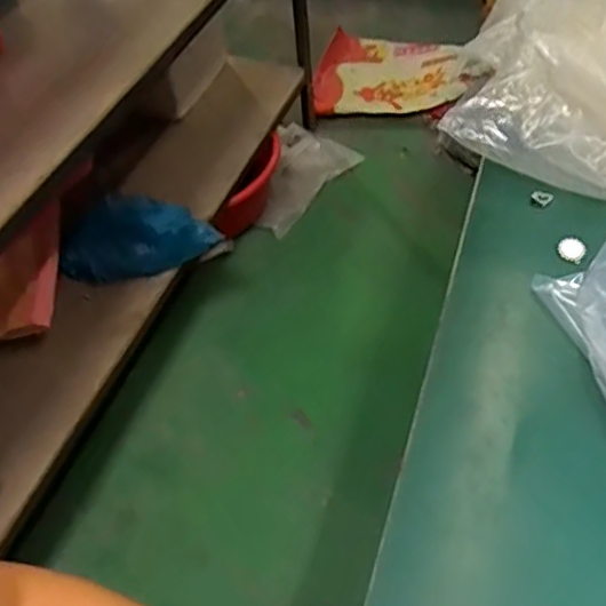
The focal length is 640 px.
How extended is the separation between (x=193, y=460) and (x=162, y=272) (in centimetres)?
35.7

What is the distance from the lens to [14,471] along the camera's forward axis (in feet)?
3.185

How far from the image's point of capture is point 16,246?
116.6 centimetres

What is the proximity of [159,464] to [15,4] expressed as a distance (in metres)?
0.831

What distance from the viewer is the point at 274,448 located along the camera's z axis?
4.013 feet

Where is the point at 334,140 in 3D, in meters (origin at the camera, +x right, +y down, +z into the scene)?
(0.082, -0.426, 1.686)

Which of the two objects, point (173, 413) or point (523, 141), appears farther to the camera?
point (173, 413)

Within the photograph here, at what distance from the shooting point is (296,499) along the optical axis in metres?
1.170

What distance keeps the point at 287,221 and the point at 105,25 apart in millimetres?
623

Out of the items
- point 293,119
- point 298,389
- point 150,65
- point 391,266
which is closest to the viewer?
point 150,65

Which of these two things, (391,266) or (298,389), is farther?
(391,266)

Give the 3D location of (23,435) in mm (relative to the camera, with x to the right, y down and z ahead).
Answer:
(-435, 205, 1002)

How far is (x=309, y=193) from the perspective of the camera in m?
1.575

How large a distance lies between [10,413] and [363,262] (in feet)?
2.513

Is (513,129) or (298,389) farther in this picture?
(298,389)

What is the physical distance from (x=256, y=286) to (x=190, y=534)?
0.535 m

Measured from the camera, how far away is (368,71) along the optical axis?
1.807m

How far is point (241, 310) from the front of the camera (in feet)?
4.582

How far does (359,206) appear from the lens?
153.5 cm

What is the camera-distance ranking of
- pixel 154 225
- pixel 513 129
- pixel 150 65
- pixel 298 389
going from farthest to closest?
pixel 298 389, pixel 154 225, pixel 150 65, pixel 513 129

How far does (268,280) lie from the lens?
1428 millimetres

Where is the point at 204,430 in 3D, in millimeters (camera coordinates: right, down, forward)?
(-190, 245, 1237)

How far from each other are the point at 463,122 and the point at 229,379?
2.746 ft
